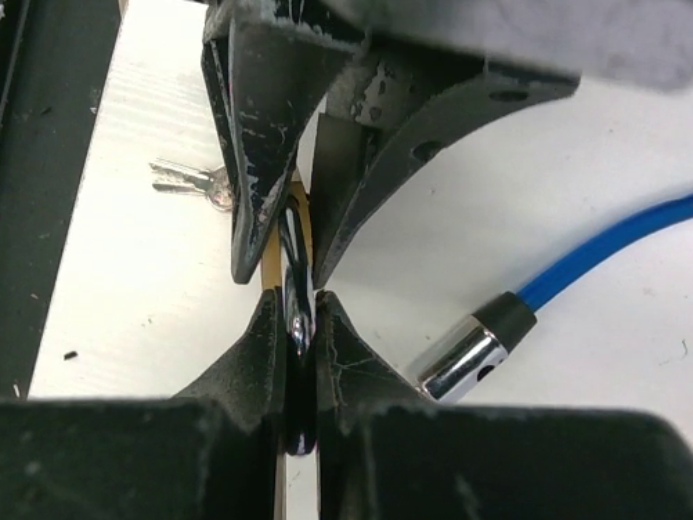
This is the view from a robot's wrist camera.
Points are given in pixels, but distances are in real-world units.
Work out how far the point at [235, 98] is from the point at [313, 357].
Approximately 53mm.
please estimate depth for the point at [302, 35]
Around 81mm.
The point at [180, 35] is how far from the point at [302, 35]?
165mm
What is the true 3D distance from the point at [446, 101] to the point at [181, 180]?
It's about 155mm.
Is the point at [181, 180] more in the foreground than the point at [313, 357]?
No
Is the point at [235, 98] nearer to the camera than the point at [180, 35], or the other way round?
The point at [235, 98], by the look of it.
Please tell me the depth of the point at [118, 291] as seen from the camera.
Close to 236mm.
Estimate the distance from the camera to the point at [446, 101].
Roughly 107mm from the viewpoint.
